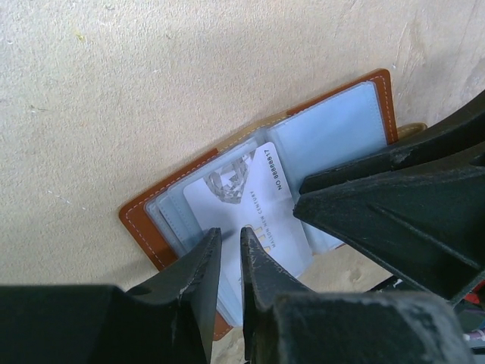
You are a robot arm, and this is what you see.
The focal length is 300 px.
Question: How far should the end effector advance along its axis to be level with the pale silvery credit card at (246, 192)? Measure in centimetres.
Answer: 1.9 cm

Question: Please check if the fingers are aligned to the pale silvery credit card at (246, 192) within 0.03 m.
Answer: yes

